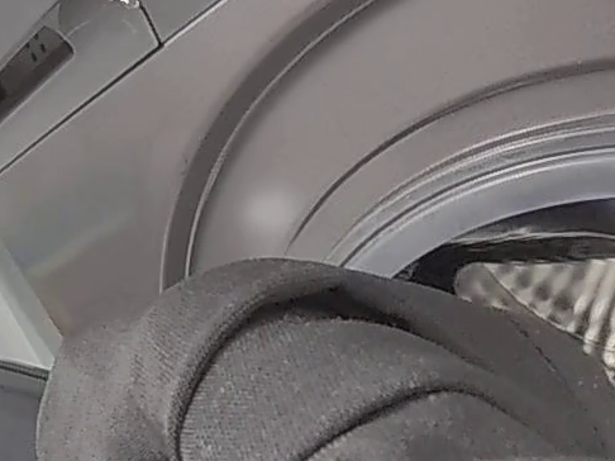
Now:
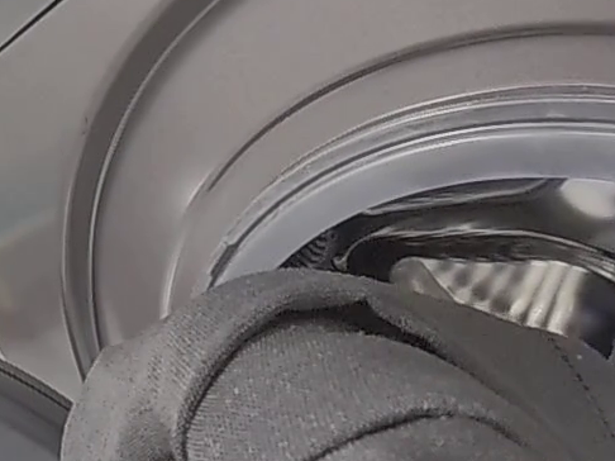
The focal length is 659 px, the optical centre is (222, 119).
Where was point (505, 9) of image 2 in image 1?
[586, 45]
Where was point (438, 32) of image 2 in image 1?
[524, 68]
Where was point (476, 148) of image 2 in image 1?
[564, 174]
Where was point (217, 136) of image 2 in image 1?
[313, 171]
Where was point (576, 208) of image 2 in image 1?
out of view
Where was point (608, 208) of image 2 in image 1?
out of view
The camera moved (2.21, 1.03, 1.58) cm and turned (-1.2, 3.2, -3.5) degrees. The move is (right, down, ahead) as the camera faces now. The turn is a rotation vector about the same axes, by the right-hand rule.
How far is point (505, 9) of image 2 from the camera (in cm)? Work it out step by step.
In image 1: (586, 45)
Lens distortion: too large to triangulate
Estimated depth ≈ 16.7 cm
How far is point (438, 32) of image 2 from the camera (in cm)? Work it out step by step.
In image 1: (524, 68)
Lens distortion: too large to triangulate
Estimated depth ≈ 18.0 cm
